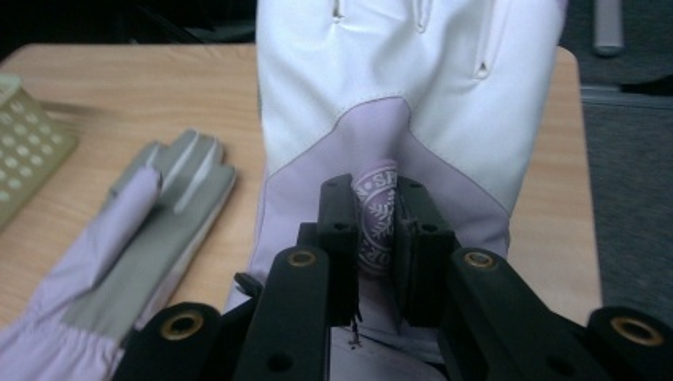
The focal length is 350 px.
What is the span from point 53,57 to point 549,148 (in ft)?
2.187

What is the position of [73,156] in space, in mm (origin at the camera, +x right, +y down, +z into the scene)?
(-292, -39, 382)

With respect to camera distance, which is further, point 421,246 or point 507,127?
point 507,127

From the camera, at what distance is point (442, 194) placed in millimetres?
103

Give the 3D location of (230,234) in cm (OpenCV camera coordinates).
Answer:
(-8.6, 3.5, 28.4)

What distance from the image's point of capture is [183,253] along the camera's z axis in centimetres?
26.0

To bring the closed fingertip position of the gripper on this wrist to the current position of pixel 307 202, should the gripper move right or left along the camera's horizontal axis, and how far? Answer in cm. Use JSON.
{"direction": "left", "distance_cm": 1.8}

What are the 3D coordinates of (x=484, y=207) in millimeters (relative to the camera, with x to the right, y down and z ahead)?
(44, 5, 102)

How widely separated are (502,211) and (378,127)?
0.152 ft

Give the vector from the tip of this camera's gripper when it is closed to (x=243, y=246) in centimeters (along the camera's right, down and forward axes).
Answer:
(-8.2, 3.6, 16.3)

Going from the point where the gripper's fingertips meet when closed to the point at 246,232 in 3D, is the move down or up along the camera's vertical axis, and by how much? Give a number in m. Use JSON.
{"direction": "down", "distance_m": 0.025}

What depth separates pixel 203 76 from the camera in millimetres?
418

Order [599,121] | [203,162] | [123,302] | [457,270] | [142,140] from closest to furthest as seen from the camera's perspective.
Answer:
[457,270] < [123,302] < [203,162] < [142,140] < [599,121]

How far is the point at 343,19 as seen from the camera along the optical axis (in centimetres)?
10.4

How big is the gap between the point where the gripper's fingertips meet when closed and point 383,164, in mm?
26

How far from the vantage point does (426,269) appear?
2.99 inches

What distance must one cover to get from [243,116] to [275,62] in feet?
0.863

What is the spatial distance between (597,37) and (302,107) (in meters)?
1.443

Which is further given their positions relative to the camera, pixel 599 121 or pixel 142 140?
pixel 599 121

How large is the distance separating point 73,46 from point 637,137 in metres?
1.296

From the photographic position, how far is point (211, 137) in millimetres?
329

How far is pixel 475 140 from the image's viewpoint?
10.4cm

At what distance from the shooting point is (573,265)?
21.9cm

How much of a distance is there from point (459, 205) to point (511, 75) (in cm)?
4.2

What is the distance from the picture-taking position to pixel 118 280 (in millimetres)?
242

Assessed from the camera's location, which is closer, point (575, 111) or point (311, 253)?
point (311, 253)

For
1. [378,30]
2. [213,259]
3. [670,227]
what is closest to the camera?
[378,30]
